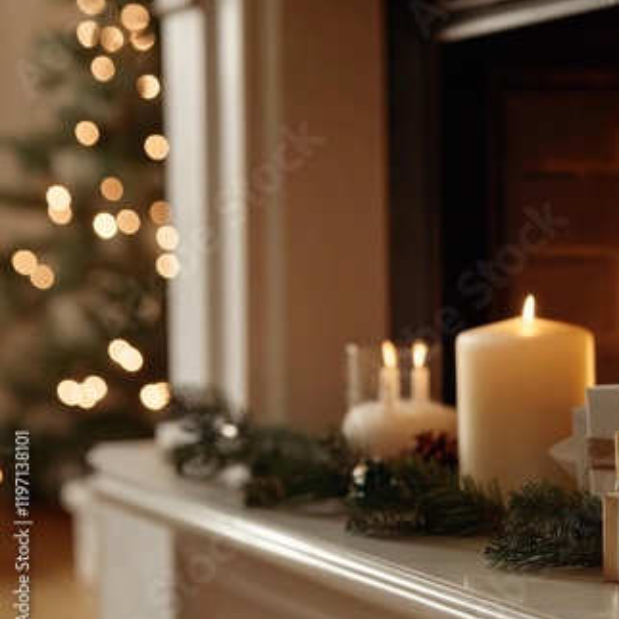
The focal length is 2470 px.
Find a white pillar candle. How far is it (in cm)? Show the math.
Pixel: (519, 396)
Edge pixels: (504, 496), (531, 298)
Size in pixels = √((531 - 504)² + (496 - 298)²) = 200 px
True size ≈ 15.4 cm
Depth = focal length · true size / size in pixels = 2470 · 15.4 / 200 = 190.2 cm
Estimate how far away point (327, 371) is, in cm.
228.5
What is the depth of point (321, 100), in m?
2.25
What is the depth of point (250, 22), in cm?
224.2
